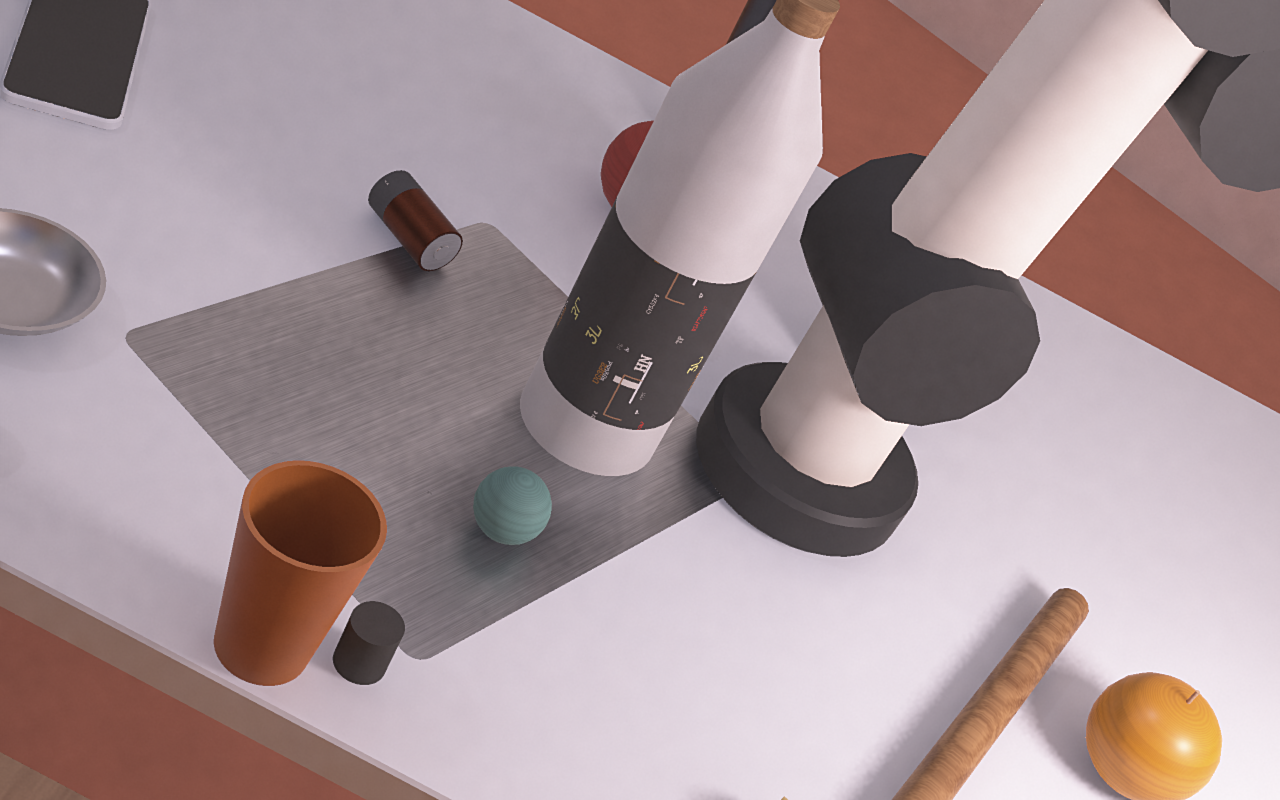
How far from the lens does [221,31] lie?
122.0 centimetres

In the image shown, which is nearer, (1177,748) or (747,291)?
(1177,748)

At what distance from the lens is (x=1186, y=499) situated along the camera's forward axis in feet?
4.178

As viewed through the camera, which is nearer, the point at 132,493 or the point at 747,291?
the point at 132,493

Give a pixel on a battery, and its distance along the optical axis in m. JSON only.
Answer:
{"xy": [415, 220], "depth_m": 1.103}

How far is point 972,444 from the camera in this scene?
1.217m

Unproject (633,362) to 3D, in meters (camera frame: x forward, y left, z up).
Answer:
(0.985, 0.004, 0.021)

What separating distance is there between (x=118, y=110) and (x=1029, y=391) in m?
0.664

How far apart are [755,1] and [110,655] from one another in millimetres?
685

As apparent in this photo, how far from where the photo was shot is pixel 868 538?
41.98 inches

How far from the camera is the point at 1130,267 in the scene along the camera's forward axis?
2.968 metres

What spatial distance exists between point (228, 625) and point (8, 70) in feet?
1.476

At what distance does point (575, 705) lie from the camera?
90.8 centimetres

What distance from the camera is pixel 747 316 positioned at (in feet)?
4.009

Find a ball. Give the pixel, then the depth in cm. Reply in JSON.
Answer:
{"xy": [512, 505], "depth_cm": 94.2}

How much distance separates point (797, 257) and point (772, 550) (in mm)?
317

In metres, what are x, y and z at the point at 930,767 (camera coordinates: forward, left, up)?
(0.943, -0.155, -0.196)

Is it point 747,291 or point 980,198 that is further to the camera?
point 747,291

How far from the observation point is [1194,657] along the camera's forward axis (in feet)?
3.749
